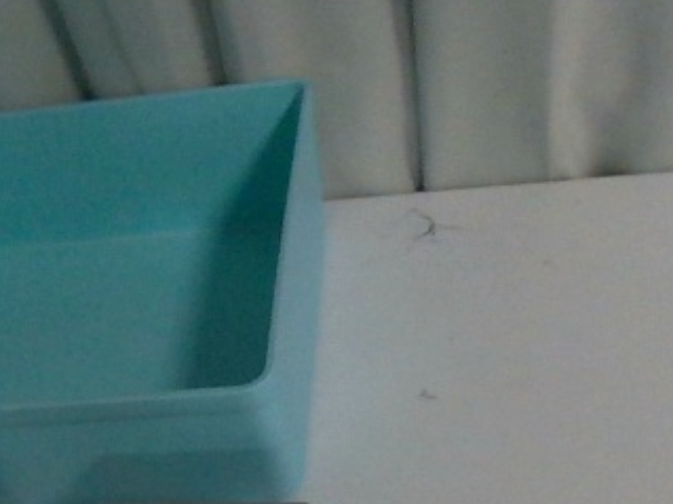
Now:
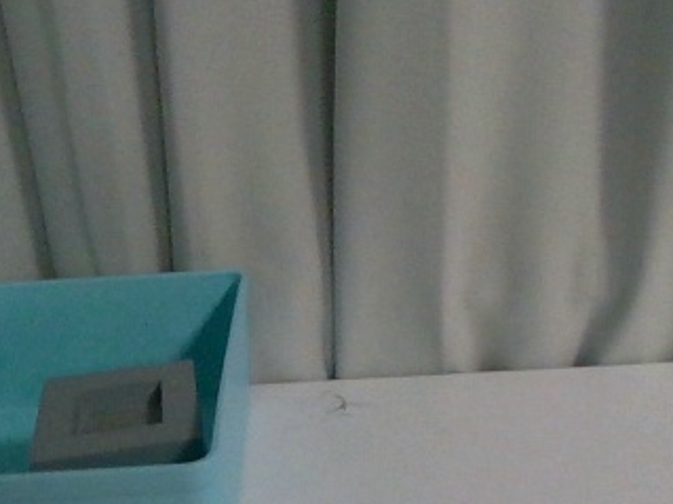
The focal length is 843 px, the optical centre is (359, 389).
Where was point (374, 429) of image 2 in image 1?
[467, 261]
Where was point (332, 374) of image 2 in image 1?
[419, 184]
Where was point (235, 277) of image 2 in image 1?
[297, 88]
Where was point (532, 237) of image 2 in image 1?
[671, 12]
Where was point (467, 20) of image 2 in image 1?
out of view
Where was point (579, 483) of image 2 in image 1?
out of view
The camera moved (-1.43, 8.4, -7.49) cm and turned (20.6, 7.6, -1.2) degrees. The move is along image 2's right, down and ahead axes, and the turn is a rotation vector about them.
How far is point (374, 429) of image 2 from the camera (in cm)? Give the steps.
Same point in image 1: (467, 261)
Lens distortion: small
With the camera's turn undone = (467, 261) rotated by (-20.6, -7.6, 1.2) degrees = (353, 569)
Parallax in y = 569 − 429 = 140 px
Pixels from centre = 569 − 389 = 180 px
Depth = (focal length × move down − pixels from centre × move ahead) / parallax = (843 × 8.4 − 180 × (-7.49)) / 140 = (7081.2 − (-1348.2)) / 140 = 8429.4 / 140 = 60.2 cm
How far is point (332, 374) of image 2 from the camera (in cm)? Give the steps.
Same point in image 1: (419, 184)
Lens distortion: small
With the camera's turn undone = (419, 184) rotated by (-20.6, -7.6, 1.2) degrees = (307, 492)
Parallax in y = 492 − 374 = 118 px
Pixels from centre = 492 − 389 = 103 px
Depth = (focal length × move down − pixels from centre × move ahead) / parallax = (843 × 8.4 − 103 × (-7.49)) / 118 = (7081.2 − (-771.47)) / 118 = 7852.67 / 118 = 66.5 cm
